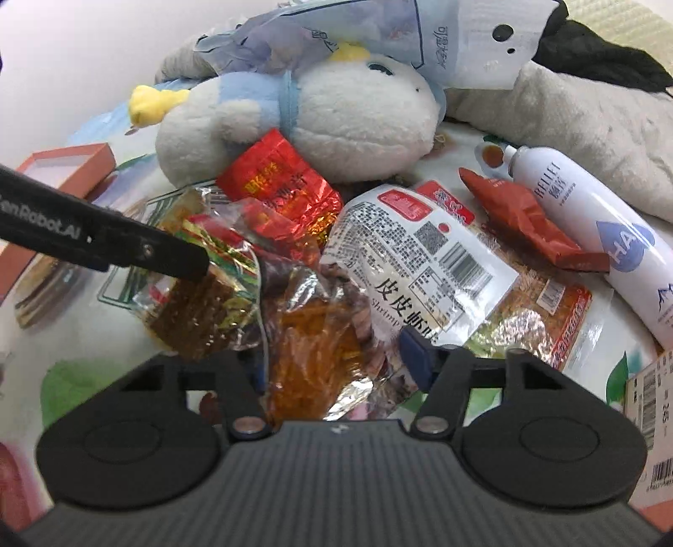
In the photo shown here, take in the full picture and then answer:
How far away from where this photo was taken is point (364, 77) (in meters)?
0.19

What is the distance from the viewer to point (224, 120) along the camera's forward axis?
178 mm

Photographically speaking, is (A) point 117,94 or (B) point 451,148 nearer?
(B) point 451,148

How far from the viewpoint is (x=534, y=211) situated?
8.01 inches

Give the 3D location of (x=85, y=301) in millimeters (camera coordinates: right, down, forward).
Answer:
(-198, 31, 179)

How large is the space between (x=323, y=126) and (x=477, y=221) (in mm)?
135

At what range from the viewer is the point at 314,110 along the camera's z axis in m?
0.19

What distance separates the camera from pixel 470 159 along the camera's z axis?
0.29m

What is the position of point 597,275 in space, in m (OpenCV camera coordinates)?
(0.205, 0.012, 0.189)

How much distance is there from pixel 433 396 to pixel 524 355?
3.7 centimetres

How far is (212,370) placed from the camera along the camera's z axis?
80 millimetres

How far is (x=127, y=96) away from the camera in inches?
31.39

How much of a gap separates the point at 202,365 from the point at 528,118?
0.36 metres

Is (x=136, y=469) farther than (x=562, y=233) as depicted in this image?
No

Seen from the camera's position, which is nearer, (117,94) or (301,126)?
(301,126)

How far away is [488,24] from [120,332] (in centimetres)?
34.4

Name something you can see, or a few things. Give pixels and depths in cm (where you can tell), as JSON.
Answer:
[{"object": "orange foil packet", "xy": [311, 337]}, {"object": "white spray bottle", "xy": [589, 223], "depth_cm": 17.8}, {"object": "orange box", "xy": [67, 168]}]

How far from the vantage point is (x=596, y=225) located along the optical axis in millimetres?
173
